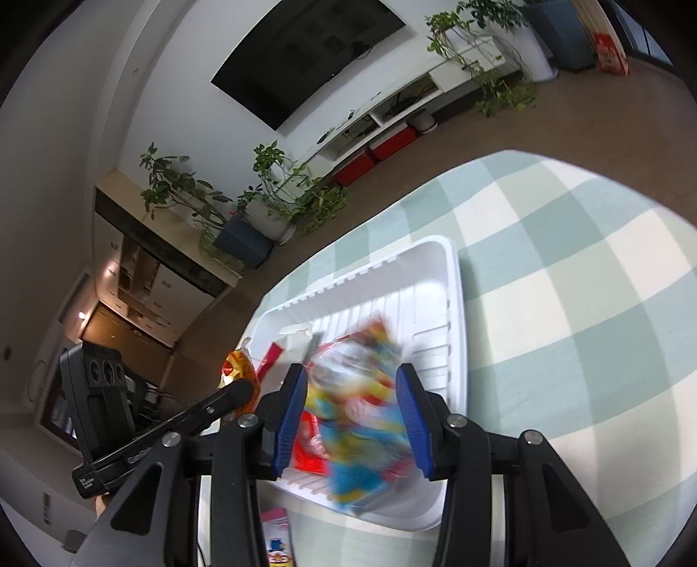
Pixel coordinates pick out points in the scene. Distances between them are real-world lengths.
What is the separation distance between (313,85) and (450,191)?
2.00 m

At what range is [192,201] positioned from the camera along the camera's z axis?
226.8cm

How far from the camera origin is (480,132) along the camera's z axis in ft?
3.95

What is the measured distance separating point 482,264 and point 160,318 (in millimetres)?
5252

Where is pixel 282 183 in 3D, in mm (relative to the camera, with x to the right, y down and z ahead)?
(-583, -987, 2061)

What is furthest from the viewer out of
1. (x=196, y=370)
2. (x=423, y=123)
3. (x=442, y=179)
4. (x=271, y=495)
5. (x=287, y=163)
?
(x=196, y=370)

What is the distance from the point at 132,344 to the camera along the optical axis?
3849mm

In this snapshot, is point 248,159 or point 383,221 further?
point 248,159

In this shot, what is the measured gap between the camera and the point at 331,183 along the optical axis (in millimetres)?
2079

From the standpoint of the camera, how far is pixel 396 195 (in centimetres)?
145.6

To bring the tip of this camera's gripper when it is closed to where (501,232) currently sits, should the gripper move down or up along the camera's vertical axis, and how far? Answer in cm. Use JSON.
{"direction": "up", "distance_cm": 9.3}

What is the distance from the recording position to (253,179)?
2201 mm

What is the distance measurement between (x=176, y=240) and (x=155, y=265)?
786 mm

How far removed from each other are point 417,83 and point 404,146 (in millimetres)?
541

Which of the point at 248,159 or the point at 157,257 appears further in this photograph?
the point at 157,257

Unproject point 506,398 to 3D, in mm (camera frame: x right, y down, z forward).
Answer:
(94, 59, 131)

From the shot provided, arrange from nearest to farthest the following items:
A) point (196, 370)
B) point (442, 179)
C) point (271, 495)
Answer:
point (271, 495)
point (442, 179)
point (196, 370)

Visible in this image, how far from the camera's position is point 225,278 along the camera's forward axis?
297.7 centimetres

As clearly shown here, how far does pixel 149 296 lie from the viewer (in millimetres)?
3522

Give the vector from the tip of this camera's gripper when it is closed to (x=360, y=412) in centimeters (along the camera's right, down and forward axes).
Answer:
(0.5, 2.9, 1.5)

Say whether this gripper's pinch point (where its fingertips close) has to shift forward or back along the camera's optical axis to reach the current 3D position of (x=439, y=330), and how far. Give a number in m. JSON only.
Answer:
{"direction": "forward", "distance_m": 0.061}

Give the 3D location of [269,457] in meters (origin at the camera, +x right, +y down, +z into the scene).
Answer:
(-0.023, 0.045, 0.064)

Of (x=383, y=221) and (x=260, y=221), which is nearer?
(x=383, y=221)

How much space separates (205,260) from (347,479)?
326.9cm

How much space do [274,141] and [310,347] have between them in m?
2.25

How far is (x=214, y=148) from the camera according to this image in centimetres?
193.1

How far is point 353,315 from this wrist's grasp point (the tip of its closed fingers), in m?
0.14
